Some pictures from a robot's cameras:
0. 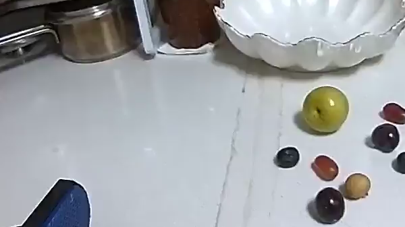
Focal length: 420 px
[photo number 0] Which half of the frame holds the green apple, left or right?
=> right
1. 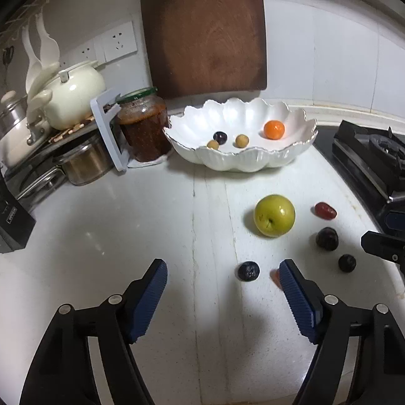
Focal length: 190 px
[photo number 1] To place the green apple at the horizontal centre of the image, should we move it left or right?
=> left
